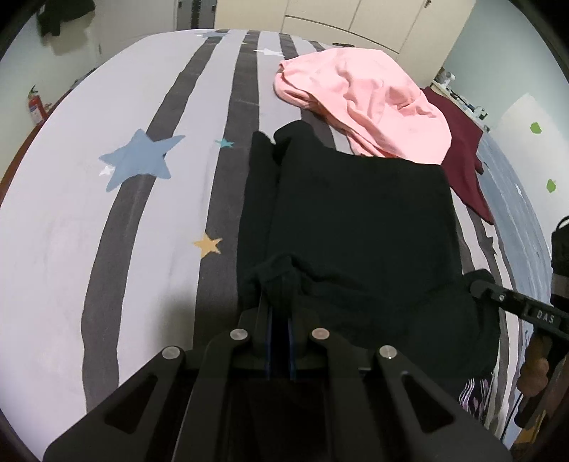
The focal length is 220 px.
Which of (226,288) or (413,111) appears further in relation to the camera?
(413,111)

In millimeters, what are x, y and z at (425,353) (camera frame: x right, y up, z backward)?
(126, -103, -136)

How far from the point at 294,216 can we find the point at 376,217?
3.20 inches

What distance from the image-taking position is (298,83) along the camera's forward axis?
274 millimetres

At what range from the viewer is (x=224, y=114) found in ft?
0.791

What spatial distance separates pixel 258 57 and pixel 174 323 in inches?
19.55

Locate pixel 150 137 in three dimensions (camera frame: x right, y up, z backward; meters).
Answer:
(-0.148, 0.111, -0.207)

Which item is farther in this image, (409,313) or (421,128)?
(421,128)

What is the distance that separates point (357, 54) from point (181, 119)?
13.21 inches

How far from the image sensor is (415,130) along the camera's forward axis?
27.8 cm

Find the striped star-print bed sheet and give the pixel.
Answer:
[71,227]

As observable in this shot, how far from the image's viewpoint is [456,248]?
0.196 meters

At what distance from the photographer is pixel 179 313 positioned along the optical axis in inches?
5.37

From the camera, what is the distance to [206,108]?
0.244 m

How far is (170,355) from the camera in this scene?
6.3cm

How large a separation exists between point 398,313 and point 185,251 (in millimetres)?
177

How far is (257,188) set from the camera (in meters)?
0.186

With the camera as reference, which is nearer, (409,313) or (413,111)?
(409,313)
